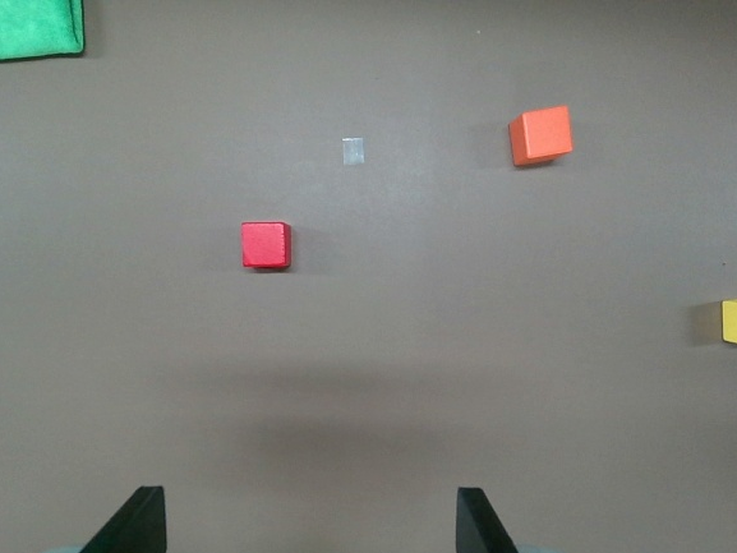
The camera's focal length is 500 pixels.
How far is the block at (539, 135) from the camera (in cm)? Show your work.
Physical size ≈ 6.0 cm
Opposite edges: (511, 140), (569, 131)
Apparent size = √((569 − 511)² + (140 − 131)²) = 59 px
Depth = focal length × physical size / apparent size = 500 × 6.0 / 59 = 50.8 cm
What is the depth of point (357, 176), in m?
0.586
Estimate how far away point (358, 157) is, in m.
0.583
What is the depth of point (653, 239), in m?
0.586
